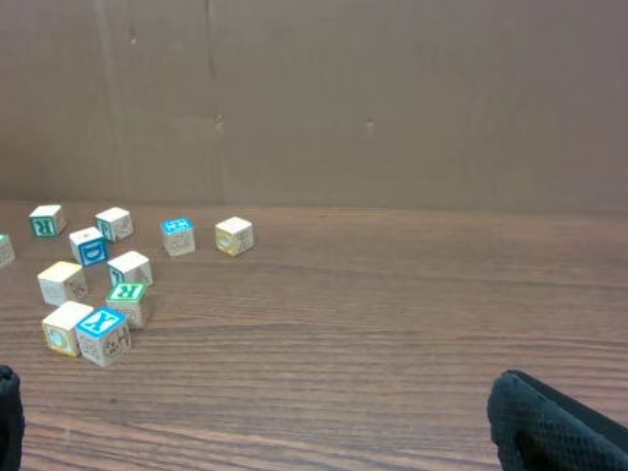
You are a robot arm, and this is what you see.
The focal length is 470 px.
- Find the distance between the cream picture cube located at (62, 282) and the camera. A rough figure will do.
- Somewhere near 434 mm.
- i wonder if the picture-face cube located at (104, 341) is wider than 72 mm
- No
